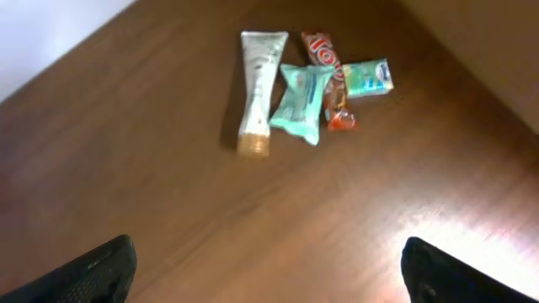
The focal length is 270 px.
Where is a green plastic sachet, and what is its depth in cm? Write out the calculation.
Position in the image: (296, 116)
Edge pixels: (293, 134), (307, 65)
Apparent size = sqrt((307 - 293)**2 + (134 - 65)**2) = 70 px
Actual size ~ 11.5 cm
Depth = focal length * actual size / apparent size = 270 * 11.5 / 70 = 44.4 cm
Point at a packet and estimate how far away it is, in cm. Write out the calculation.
Position in the image: (339, 117)
Edge pixels: (316, 33), (344, 129)
Apparent size = sqrt((344 - 316)**2 + (129 - 33)**2) = 100 px
Actual size ~ 17.3 cm
Depth = focal length * actual size / apparent size = 270 * 17.3 / 100 = 46.7 cm
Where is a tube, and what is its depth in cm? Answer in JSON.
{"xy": [263, 45], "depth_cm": 44.5}
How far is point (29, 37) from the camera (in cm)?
42.3
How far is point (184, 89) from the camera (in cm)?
47.0
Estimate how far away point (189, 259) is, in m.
0.426
